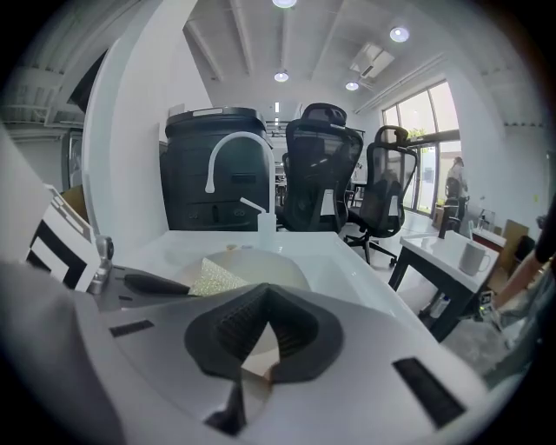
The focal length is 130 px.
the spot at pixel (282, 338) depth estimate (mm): 83
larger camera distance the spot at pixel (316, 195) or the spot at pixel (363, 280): spot at pixel (316, 195)
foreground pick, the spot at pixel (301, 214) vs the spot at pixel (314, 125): spot at pixel (314, 125)
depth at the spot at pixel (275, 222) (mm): 388
